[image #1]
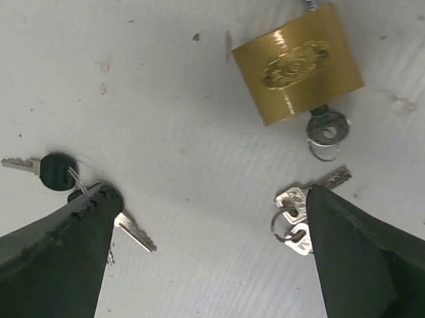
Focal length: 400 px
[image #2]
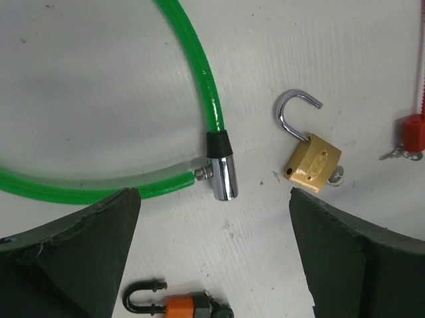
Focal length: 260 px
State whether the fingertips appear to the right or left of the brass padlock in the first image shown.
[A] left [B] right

[A] left

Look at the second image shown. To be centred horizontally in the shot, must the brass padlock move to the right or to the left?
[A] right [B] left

[B] left

